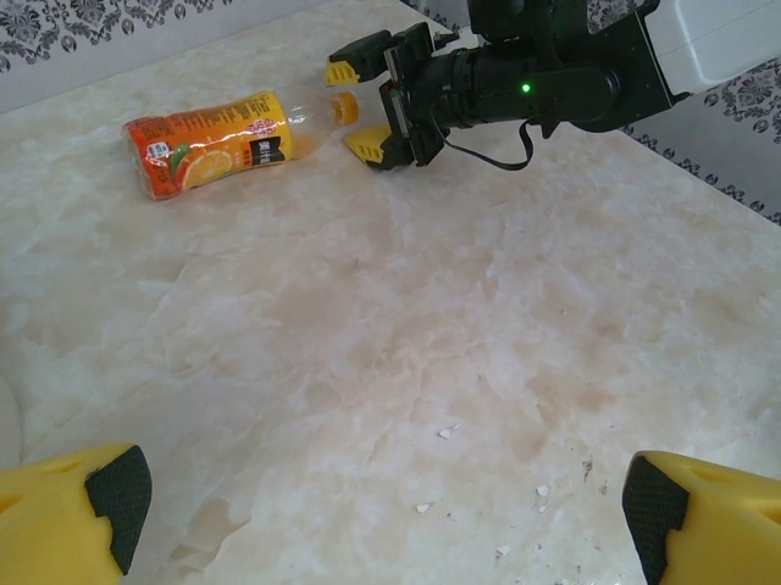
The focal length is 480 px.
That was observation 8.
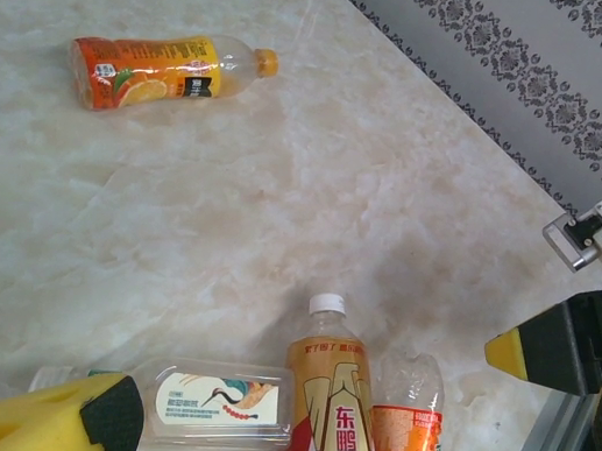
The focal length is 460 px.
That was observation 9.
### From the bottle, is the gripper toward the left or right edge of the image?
right

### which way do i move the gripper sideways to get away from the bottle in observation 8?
right

